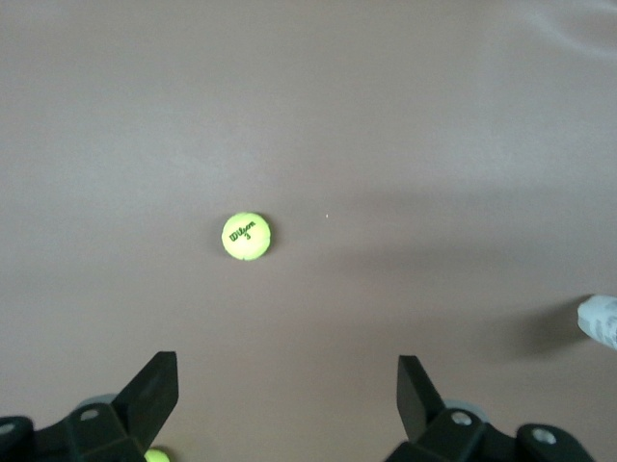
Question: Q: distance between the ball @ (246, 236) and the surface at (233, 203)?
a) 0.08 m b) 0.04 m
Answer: a

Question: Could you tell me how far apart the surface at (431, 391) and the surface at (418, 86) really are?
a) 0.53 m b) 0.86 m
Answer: a

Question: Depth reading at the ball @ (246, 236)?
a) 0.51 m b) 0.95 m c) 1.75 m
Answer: a

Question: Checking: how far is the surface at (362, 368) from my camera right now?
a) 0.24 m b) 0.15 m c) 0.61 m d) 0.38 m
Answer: c

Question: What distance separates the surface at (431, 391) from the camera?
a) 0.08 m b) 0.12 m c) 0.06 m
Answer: b

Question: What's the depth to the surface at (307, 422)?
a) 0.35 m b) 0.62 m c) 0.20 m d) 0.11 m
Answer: b

